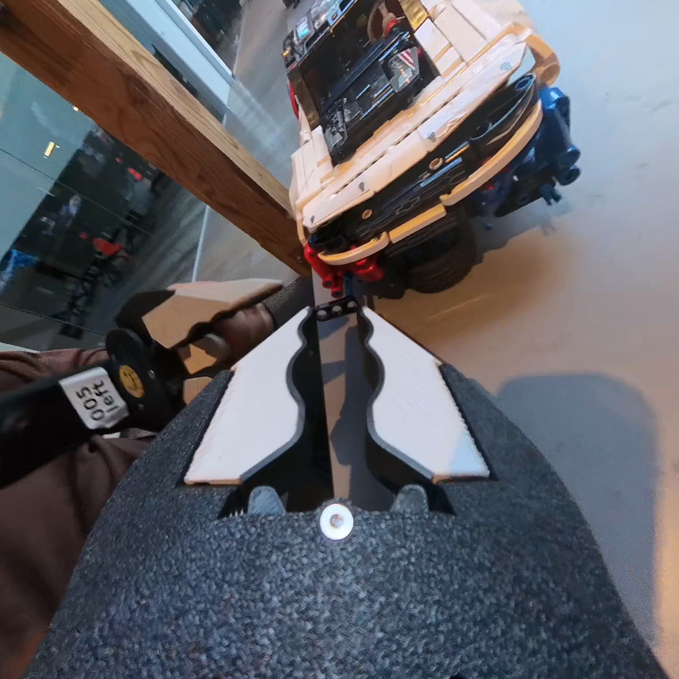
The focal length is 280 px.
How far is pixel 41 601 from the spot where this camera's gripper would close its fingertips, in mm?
233

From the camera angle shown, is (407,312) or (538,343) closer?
(538,343)

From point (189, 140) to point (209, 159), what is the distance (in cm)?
6.4

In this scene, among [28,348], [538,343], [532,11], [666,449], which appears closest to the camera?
[666,449]

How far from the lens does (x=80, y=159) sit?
10.777 ft

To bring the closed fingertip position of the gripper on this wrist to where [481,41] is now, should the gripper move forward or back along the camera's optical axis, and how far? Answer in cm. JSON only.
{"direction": "back", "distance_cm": 4.7}

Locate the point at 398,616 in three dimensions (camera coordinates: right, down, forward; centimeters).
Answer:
(0.8, 4.0, 4.1)

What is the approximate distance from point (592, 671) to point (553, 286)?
0.417 ft

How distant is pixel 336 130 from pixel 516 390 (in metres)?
0.147

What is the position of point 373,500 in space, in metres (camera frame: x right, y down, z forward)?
(0.017, 0.079, 0.140)

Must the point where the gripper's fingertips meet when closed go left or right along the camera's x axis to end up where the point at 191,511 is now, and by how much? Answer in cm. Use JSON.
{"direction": "left", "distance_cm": 2.9}

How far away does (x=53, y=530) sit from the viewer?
0.180 m

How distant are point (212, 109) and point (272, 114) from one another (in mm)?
1968

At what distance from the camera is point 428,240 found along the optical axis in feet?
0.453

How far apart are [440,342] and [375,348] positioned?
0.059 metres

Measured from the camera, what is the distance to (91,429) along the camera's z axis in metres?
0.183

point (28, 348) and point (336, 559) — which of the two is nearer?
point (336, 559)

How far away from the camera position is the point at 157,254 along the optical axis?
3401mm

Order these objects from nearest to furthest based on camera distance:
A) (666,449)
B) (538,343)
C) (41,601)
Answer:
(666,449)
(538,343)
(41,601)

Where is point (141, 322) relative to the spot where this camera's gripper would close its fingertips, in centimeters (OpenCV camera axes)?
(-12.4, 0.3, 2.6)

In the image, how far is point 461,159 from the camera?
101mm

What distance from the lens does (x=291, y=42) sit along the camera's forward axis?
0.585 ft

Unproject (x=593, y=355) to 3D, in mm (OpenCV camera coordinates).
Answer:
(98, 6, 110)

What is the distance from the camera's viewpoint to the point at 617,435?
98 millimetres

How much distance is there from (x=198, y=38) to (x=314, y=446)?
577.2 centimetres

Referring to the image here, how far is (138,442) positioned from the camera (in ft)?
0.910

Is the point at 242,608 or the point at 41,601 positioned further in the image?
the point at 41,601
